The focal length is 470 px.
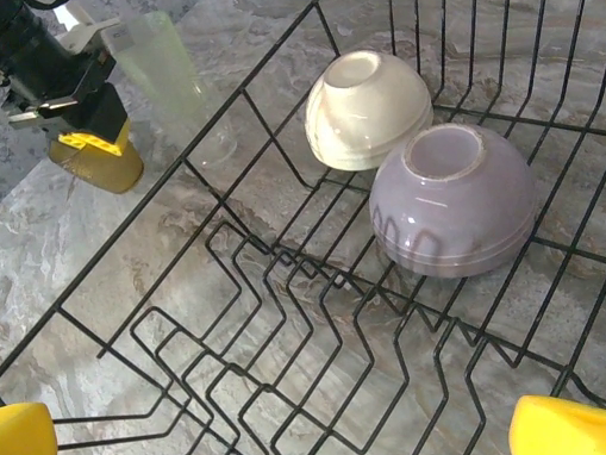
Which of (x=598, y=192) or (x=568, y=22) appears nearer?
(x=598, y=192)

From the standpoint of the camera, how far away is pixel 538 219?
1.127 feet

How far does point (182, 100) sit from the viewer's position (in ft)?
1.860

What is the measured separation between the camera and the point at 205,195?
49.9cm

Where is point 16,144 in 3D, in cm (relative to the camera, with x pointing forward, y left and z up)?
(68.7, 43.7, 12.7)

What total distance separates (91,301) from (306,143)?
0.908 ft

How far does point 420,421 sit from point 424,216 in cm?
13.3

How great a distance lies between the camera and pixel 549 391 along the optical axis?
11.32 inches

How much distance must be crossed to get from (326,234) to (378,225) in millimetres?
86

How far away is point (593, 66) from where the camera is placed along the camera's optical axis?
431mm

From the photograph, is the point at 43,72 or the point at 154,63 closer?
the point at 43,72

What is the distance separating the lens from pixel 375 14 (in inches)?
23.44

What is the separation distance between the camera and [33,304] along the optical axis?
0.487m

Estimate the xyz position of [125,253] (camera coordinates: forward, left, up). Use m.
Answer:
(0.486, 0.190, -0.027)

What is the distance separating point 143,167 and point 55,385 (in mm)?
246

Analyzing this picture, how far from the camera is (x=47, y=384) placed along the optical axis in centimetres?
41.5

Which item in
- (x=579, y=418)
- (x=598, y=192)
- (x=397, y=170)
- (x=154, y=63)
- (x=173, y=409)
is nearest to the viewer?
(x=579, y=418)

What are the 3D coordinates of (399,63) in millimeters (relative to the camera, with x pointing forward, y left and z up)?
(396, -80, 136)

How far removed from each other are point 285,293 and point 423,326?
0.117 metres

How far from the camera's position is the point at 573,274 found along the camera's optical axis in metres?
0.326

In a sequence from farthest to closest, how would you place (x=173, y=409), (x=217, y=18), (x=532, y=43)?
(x=217, y=18)
(x=532, y=43)
(x=173, y=409)

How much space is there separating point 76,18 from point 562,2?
1.586 ft

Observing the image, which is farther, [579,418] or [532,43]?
[532,43]
